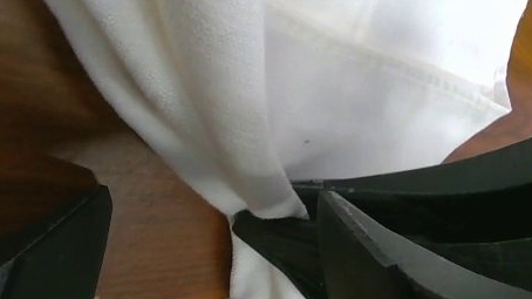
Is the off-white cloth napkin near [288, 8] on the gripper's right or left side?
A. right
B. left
A. right
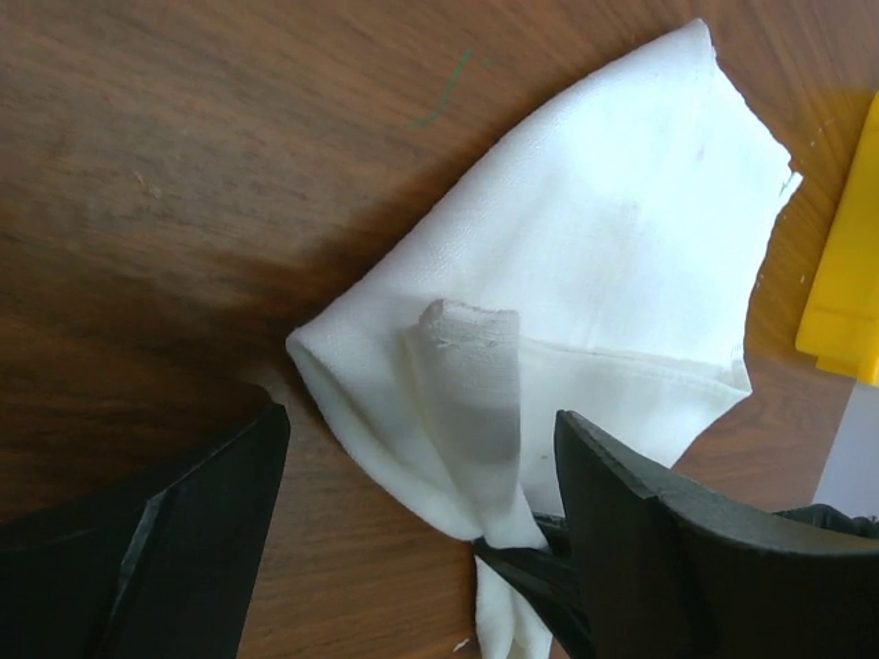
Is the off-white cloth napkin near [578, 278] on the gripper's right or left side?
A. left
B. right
B. right
